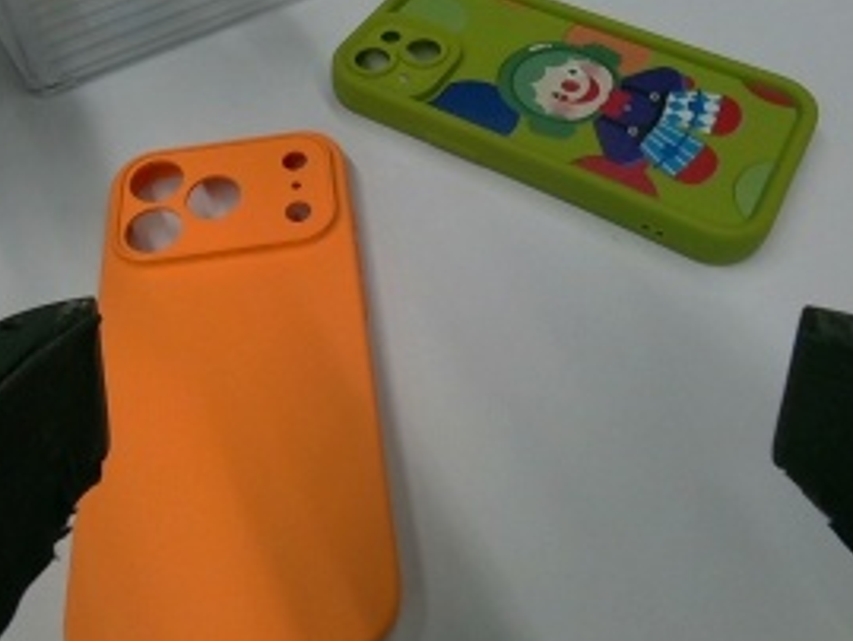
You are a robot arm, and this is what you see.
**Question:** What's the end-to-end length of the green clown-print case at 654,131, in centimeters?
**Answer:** 15.0 cm

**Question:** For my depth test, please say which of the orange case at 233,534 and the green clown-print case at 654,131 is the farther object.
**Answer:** The green clown-print case

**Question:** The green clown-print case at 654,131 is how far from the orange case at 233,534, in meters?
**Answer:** 0.172 m

